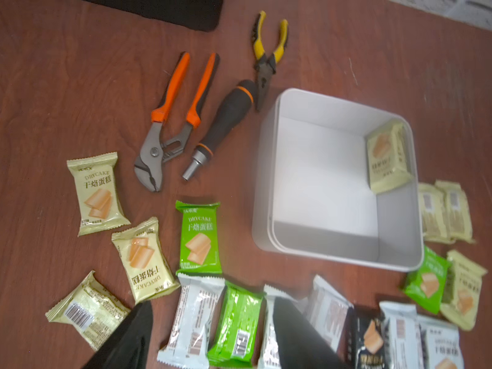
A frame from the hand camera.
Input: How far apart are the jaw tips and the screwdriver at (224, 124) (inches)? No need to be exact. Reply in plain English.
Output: From the fingertips, the distance to the screwdriver at (224, 124) comes to 8 inches.
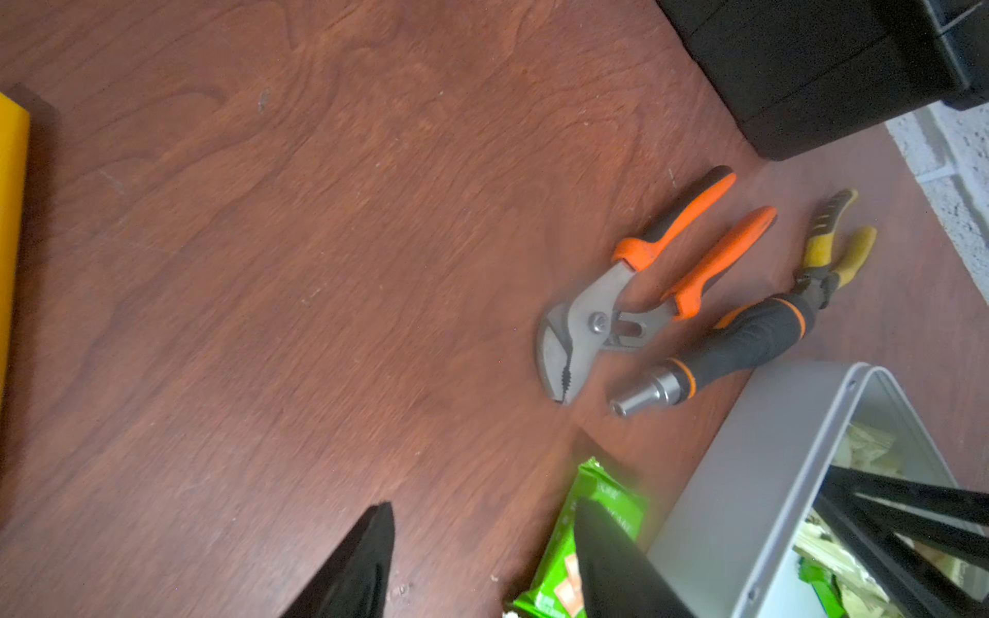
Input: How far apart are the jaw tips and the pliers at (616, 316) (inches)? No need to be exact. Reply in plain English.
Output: From the fingertips, the distance to the pliers at (616, 316) comes to 5 inches.
